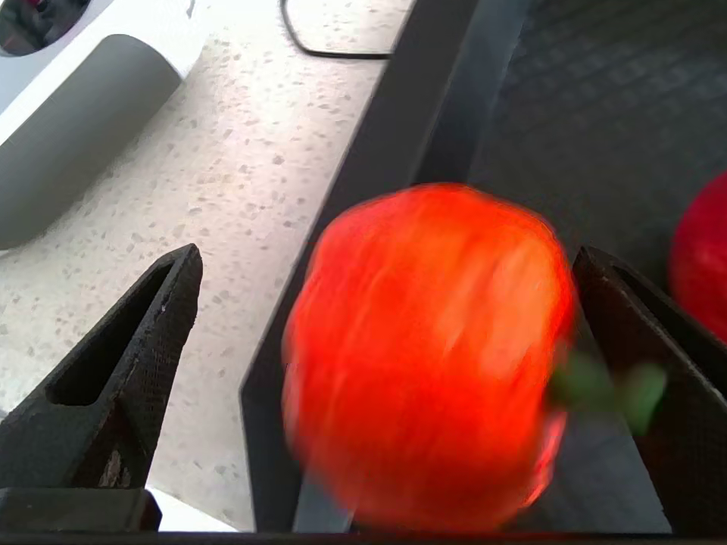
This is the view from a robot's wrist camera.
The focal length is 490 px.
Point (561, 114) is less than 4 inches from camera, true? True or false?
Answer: false
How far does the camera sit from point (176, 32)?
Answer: That's 8.4 inches.
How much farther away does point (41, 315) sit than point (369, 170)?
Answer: 1.2 inches behind.
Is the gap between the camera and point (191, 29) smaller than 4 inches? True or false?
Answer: false
